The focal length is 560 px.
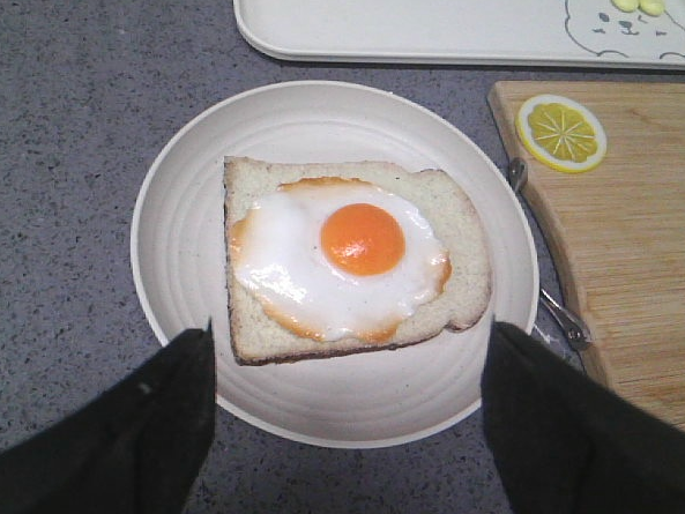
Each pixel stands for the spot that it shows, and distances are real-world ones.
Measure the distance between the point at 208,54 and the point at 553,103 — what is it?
222 mm

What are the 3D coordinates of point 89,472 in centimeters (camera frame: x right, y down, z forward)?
(-3.0, 2.5, 6.9)

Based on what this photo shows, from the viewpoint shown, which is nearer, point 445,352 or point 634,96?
point 445,352

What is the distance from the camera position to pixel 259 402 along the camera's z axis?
0.816 feet

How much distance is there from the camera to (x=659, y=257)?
323 millimetres

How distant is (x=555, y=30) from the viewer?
426mm

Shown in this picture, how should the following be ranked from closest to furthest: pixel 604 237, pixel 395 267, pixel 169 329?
pixel 169 329
pixel 395 267
pixel 604 237

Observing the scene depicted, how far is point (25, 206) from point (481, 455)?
24.9 cm

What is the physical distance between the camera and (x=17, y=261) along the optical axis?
268 mm

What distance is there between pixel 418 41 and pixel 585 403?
0.355 m

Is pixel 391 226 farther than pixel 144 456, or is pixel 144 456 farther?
pixel 391 226

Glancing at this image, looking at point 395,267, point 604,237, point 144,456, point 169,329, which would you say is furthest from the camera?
point 604,237

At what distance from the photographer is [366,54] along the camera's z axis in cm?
36.1

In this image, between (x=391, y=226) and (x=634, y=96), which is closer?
(x=391, y=226)

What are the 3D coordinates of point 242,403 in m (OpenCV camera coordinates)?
(-0.042, 0.061, 0.241)

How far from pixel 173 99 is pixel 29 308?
0.141 metres

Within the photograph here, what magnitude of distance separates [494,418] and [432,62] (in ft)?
1.032

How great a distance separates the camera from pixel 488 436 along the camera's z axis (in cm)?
11.2

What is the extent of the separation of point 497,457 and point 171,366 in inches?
2.42

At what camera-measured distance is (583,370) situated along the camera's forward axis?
0.295 meters

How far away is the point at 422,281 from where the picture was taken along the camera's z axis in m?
0.278

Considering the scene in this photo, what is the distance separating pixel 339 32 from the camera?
0.381 meters

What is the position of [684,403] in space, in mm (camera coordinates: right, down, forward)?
(168, 72, 283)
